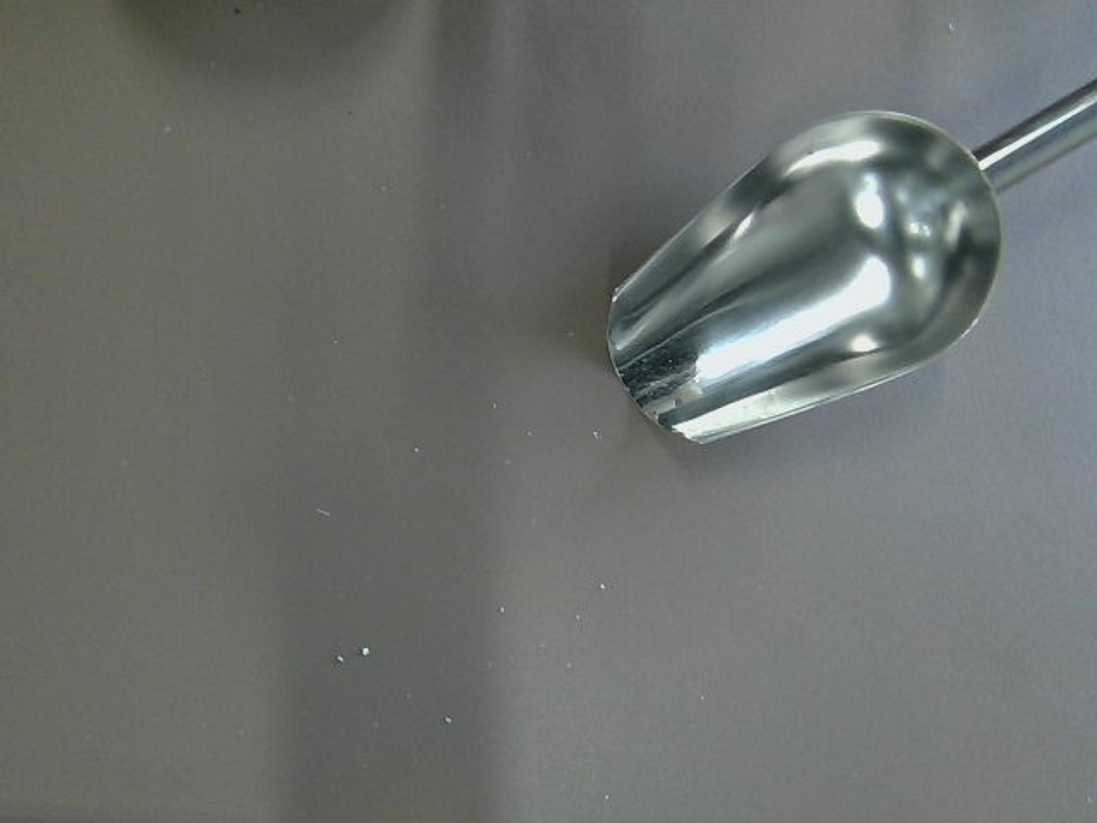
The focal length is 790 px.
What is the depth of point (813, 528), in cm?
32.7
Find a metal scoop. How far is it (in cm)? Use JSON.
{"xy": [840, 266], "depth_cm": 29.8}
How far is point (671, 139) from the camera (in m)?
0.331
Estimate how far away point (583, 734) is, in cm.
32.8
